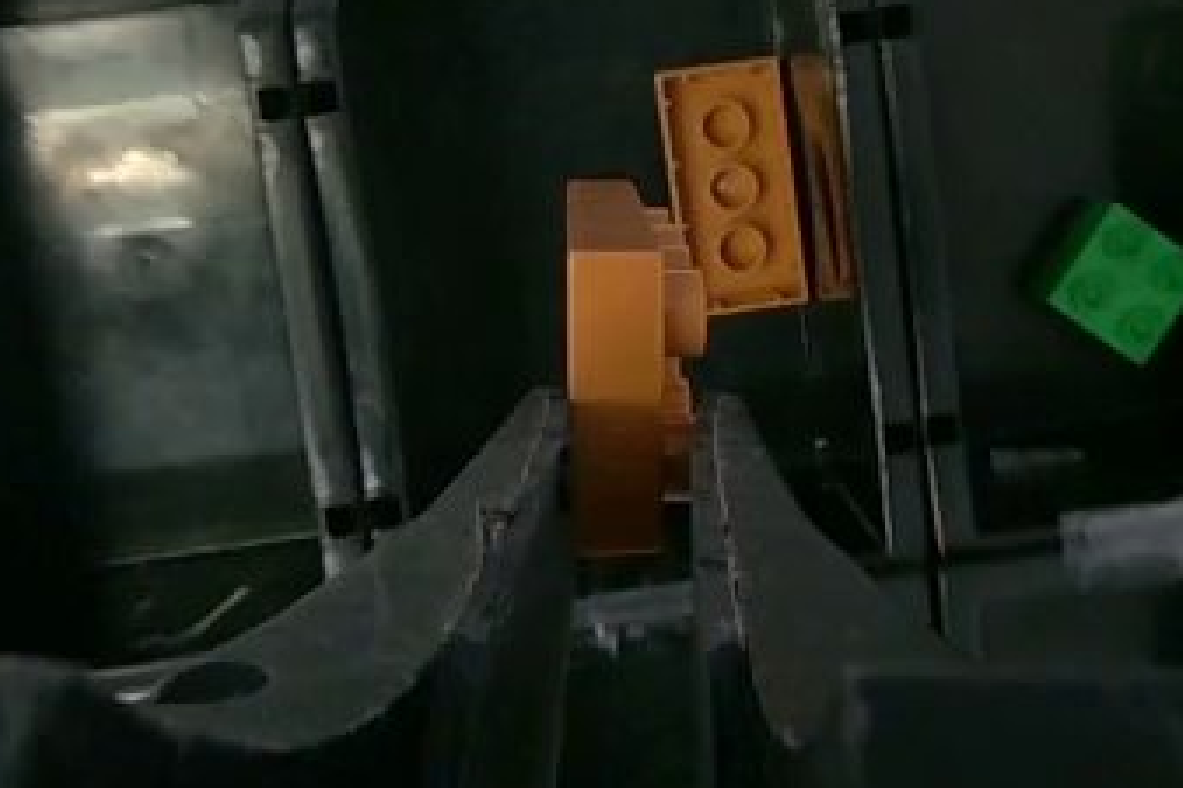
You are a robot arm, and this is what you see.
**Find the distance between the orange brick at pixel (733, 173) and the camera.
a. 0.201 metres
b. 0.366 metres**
b

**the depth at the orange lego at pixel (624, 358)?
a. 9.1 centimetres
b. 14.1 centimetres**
b

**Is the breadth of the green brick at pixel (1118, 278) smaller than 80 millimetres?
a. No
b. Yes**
b

